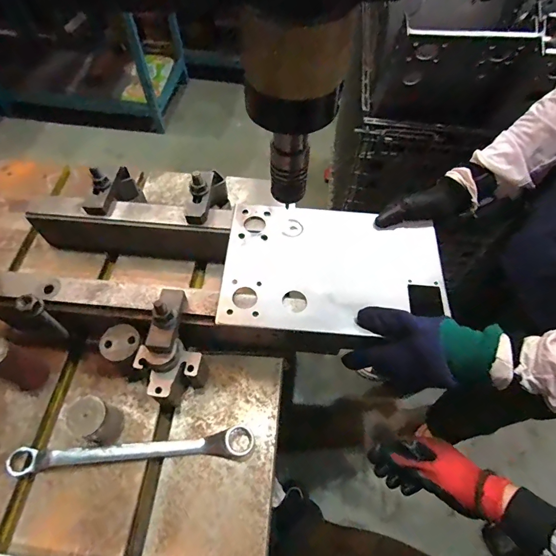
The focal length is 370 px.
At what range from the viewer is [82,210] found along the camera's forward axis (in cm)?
56.1

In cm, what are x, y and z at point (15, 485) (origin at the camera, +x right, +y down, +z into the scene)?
(-32.7, 25.8, 45.8)

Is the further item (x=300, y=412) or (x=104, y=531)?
(x=300, y=412)

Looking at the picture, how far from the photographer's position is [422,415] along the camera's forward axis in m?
1.175

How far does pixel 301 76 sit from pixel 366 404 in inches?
46.25

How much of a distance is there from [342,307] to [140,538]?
36.0 centimetres

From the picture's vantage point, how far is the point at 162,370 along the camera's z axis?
1.495ft

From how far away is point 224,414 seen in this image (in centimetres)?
49.0

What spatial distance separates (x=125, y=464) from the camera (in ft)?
1.503

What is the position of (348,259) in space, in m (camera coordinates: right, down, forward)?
(0.099, -0.026, 0.518)

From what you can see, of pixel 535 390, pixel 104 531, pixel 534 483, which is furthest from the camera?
pixel 534 483

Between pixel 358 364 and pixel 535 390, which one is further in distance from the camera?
pixel 358 364

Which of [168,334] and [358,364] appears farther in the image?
[358,364]

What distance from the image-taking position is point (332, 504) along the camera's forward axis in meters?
1.119

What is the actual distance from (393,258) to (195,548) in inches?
17.01

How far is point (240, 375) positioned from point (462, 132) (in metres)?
0.647

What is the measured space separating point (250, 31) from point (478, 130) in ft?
2.187

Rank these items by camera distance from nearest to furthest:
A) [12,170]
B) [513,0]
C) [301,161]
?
[301,161] < [513,0] < [12,170]

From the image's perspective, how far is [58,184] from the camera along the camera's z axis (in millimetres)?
700

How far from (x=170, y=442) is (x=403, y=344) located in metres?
0.320

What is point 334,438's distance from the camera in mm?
1207

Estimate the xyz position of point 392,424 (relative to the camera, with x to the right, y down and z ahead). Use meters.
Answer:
(0.373, 0.478, 1.198)

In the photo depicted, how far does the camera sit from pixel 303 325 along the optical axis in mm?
468
